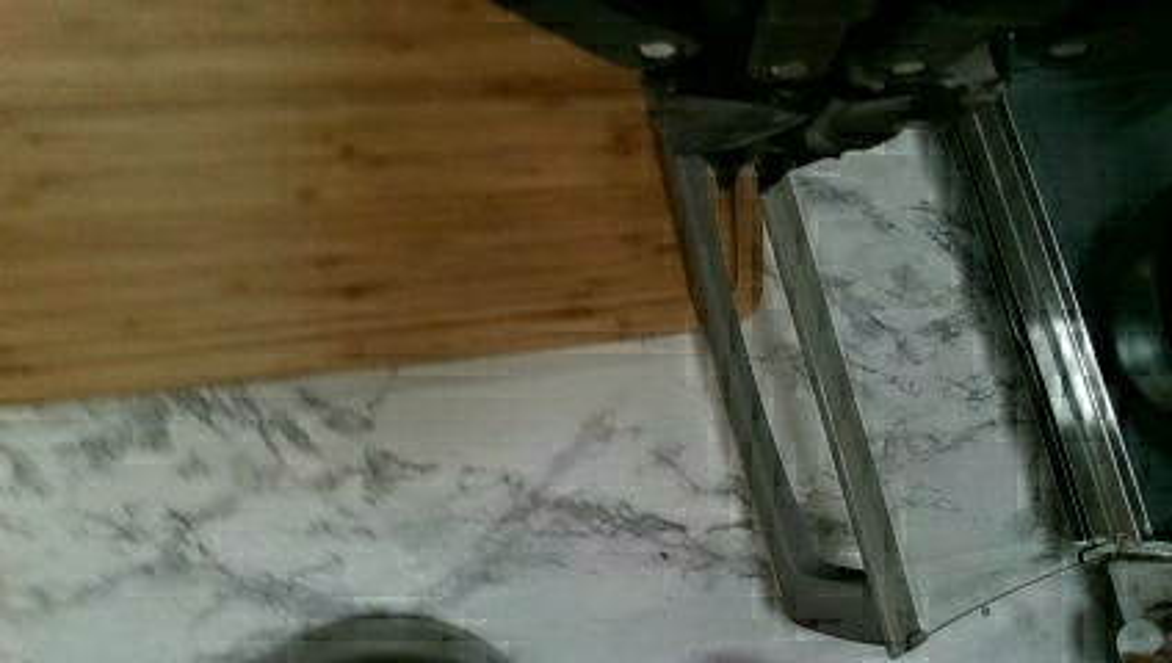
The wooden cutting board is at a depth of 40 cm.
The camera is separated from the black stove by 50 cm.
